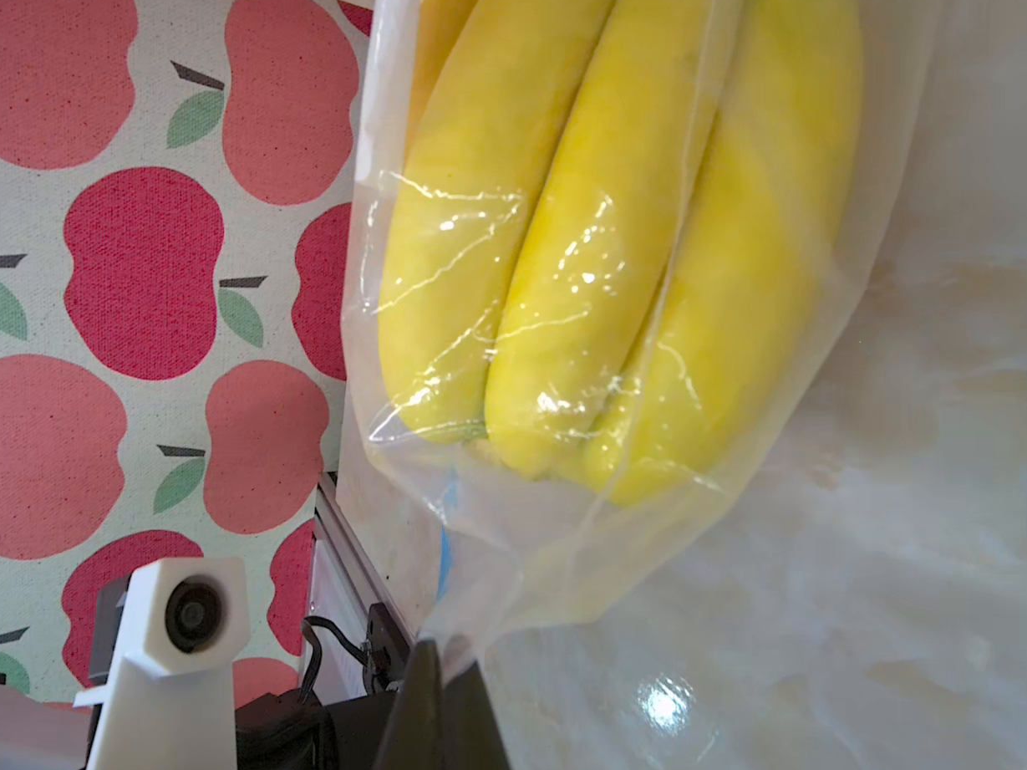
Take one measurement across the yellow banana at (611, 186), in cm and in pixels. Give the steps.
Physical size ~ 2.7 cm
Edges: (553, 165), (682, 212)
Apparent size = sqrt((682 - 553)**2 + (212 - 165)**2) = 137 px
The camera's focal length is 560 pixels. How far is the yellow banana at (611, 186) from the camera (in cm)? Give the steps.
Depth = focal length * physical size / apparent size = 560 * 2.7 / 137 = 11.0 cm
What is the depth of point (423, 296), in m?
0.124
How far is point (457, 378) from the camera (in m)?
0.124
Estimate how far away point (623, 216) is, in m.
0.110
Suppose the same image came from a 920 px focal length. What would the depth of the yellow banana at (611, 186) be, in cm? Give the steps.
Depth = focal length * physical size / apparent size = 920 * 2.7 / 137 = 18.1 cm
